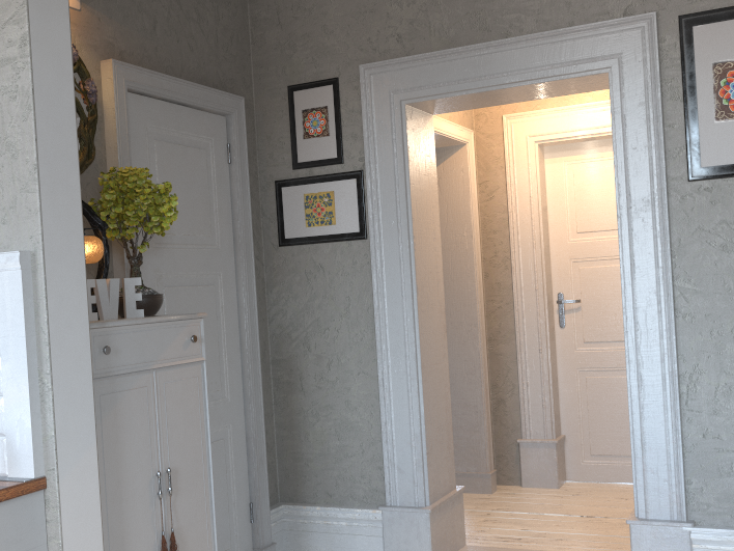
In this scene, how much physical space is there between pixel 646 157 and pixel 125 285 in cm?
216

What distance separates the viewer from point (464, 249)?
19.1 feet

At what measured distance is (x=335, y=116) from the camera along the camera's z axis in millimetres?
4448

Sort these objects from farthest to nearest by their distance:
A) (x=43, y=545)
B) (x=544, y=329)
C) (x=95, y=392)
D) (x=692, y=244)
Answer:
(x=544, y=329), (x=692, y=244), (x=95, y=392), (x=43, y=545)

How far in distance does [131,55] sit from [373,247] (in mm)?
1386

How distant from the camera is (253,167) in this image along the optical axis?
4606mm

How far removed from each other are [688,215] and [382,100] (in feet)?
4.85

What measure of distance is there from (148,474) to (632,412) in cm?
202

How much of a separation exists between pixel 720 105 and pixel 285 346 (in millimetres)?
2272

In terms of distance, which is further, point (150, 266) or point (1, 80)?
point (150, 266)

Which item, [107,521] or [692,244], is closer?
[107,521]

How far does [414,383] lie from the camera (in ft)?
14.1

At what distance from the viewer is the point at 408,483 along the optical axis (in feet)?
14.1

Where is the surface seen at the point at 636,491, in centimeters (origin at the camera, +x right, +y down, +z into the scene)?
(114, 91, 388)

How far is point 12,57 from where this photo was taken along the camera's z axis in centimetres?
269

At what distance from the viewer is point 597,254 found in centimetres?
588

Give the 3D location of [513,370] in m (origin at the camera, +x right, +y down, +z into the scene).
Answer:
(0.95, 0.62, 5.95)

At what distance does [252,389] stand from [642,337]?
1.80 meters

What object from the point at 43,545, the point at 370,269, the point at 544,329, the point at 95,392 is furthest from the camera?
the point at 544,329

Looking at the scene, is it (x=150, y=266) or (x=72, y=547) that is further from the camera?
(x=150, y=266)

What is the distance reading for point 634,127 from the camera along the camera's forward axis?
3846mm

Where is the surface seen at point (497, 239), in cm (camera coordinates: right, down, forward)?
(84, -23, 599)

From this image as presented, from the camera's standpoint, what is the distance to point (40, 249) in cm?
266
